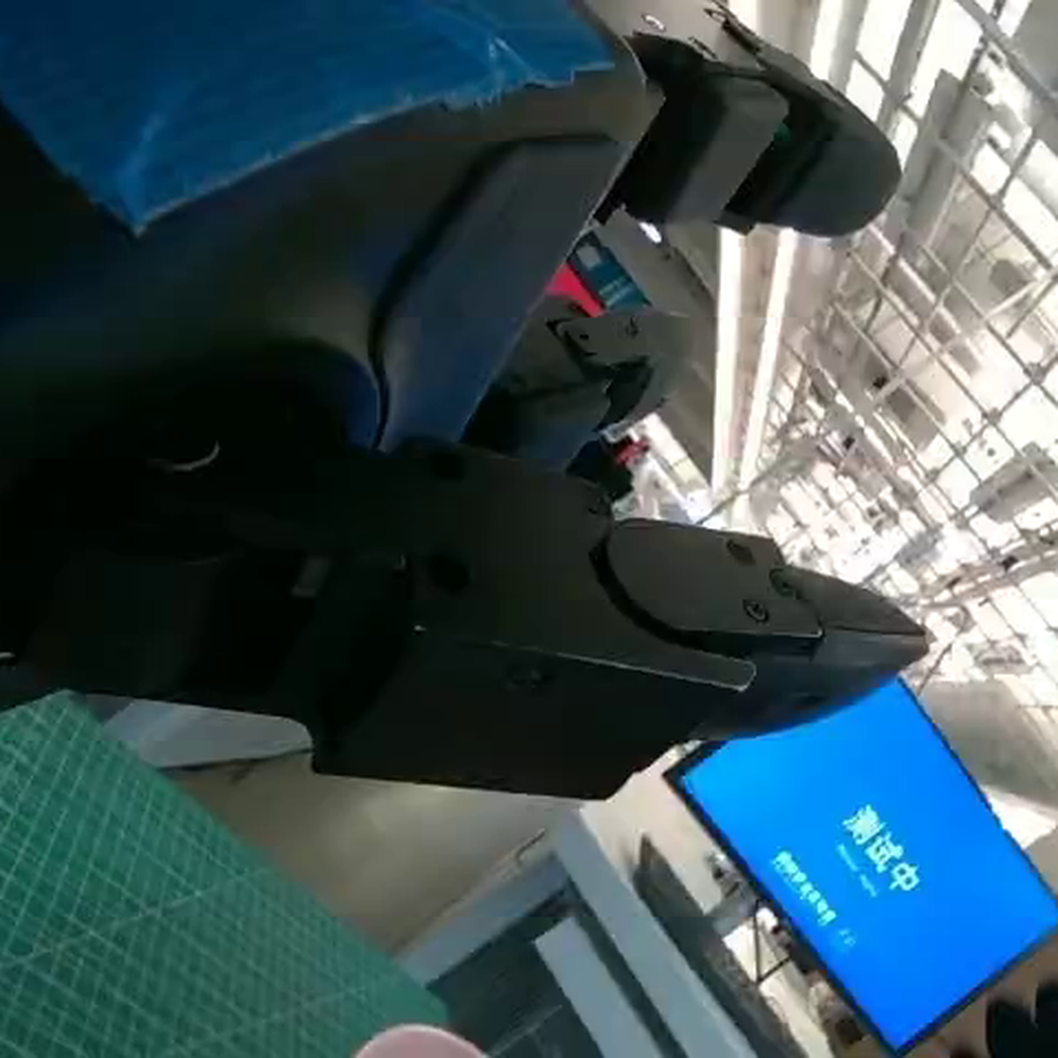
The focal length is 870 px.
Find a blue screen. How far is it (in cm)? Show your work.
Position in the image: (878, 876)
Endpoints: (780, 918), (966, 771)
Size in pixels = sqrt((966 - 780)^2 + (918 - 771)^2) = 237 px
Real size ≈ 33.5 cm
Distance from the camera = focal length * real size / size in pixels = 870 * 33.5 / 237 = 123.0 cm
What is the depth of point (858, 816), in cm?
118.4
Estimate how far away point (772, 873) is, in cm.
115.6
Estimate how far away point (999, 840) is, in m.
1.21
